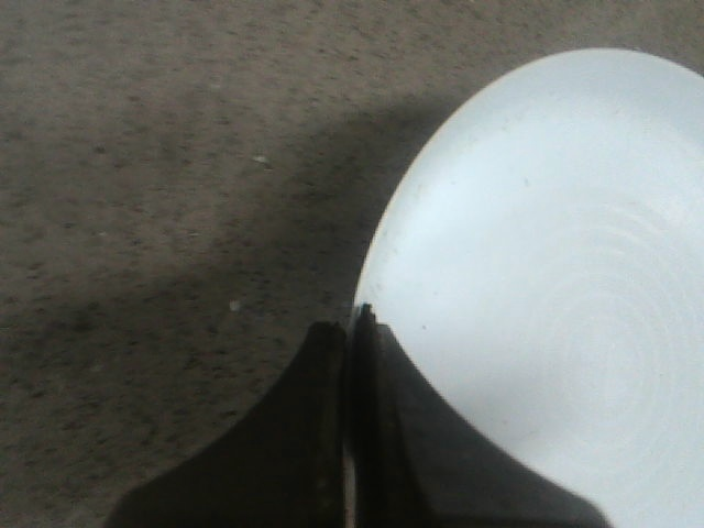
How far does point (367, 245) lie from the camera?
239 mm

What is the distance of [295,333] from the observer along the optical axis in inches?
8.57

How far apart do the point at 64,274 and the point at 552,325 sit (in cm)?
16.8

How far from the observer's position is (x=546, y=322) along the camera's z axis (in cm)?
17.3

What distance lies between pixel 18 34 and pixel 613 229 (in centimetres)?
22.7

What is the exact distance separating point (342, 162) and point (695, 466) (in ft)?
0.585

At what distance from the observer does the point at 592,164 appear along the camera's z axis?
7.03 inches

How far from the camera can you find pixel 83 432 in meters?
0.183

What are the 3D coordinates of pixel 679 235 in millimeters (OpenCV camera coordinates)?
(116, -1, 193)

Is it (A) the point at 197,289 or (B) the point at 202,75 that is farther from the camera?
(B) the point at 202,75

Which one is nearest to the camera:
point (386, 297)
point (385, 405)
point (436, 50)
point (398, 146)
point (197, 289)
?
point (385, 405)

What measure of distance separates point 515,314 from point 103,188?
0.504 feet

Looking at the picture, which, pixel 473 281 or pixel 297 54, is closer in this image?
pixel 473 281

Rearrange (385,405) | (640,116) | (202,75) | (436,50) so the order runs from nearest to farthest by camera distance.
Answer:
(385,405) < (640,116) < (202,75) < (436,50)

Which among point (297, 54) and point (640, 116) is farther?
point (297, 54)

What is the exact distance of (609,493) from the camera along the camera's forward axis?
0.599 feet

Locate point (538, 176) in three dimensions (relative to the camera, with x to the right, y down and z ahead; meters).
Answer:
(0.059, -0.020, 0.171)

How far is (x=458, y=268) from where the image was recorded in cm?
16.1

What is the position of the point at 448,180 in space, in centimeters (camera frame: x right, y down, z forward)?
(2.8, -1.7, 15.9)

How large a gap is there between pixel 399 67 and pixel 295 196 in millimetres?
90

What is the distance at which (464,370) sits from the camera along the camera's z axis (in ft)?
0.534

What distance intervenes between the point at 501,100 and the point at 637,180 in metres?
0.062

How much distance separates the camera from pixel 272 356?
21.2 centimetres
